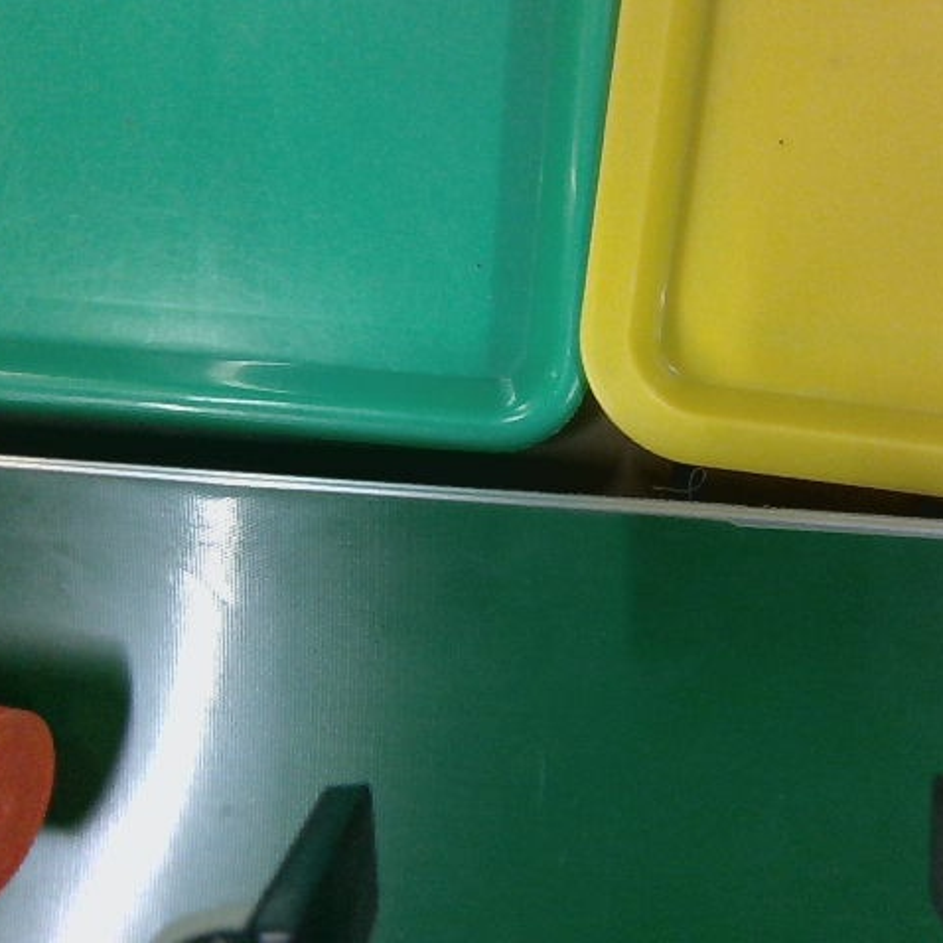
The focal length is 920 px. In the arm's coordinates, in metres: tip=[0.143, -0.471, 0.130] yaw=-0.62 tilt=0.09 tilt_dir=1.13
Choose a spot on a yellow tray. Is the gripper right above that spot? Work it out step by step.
Yellow tray: at (900, 231)
Where the gripper would land: (632, 700)
Offset right in the picture ≈ 0.088 m
Offset up in the picture ≈ 0.125 m
Picture right, in the arm's axes = (cos(yaw), sin(yaw)) = (cos(-0.62), sin(-0.62)) = (0.814, -0.581)
Picture up, in the arm's axes = (-sin(yaw), cos(yaw)) = (0.581, 0.814)
Move = offset right × picture right + offset up × picture up = 0.088 × (0.814, -0.581) + 0.125 × (0.581, 0.814) = (0.144, 0.051) m
Goal = tip + move = (0.143, -0.471) + (0.144, 0.051) = (0.287, -0.420) m
Distance to move = √(0.144² + 0.051²) = 0.153 m
Lined up (within 0.02 m)? 0.153 ≥ 0.02, so no
